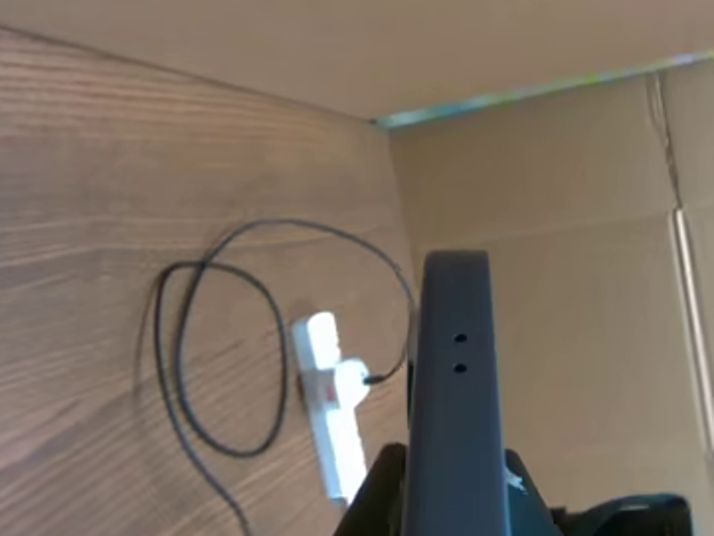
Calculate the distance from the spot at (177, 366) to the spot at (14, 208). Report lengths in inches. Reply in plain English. The actual distance between the spot at (177, 366) and the spot at (14, 208) is close to 7.0 inches.
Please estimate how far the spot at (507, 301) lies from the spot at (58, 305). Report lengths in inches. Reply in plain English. The segment joining the spot at (507, 301) and the spot at (58, 305) has a length of 28.0 inches.
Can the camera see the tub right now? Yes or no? No.
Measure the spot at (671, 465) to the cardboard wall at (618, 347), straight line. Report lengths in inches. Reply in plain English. The actual distance between the spot at (671, 465) and the cardboard wall at (618, 347) is close to 8.0 inches.
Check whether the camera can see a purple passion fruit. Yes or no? No.
